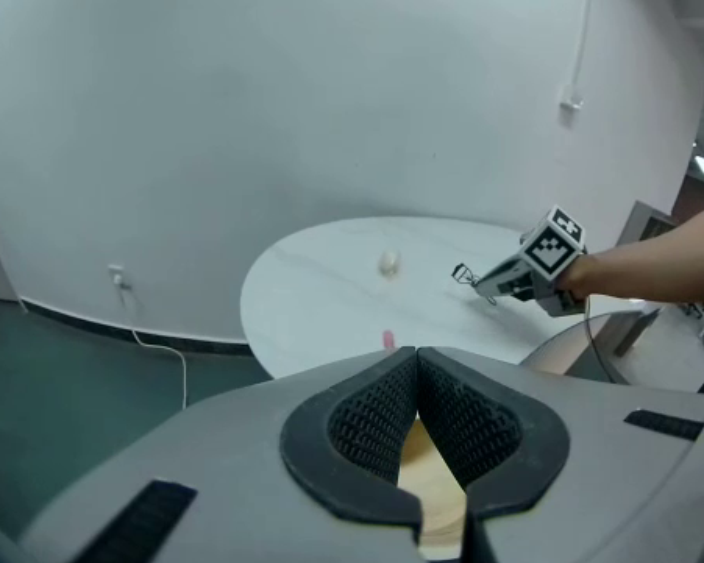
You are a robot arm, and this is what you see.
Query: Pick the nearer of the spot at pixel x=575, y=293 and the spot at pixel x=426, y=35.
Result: the spot at pixel x=575, y=293
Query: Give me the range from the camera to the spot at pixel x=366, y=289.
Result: 45.4 cm
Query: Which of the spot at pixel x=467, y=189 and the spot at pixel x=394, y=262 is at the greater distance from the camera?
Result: the spot at pixel x=467, y=189
